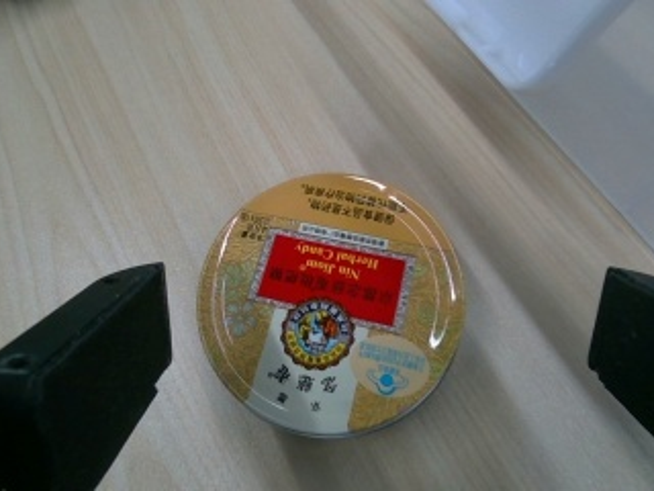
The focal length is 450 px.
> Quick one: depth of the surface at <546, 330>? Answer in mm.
131 mm, roughly.
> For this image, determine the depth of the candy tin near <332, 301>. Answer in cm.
About 11.5 cm from the camera.
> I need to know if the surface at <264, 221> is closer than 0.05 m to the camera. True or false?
False.
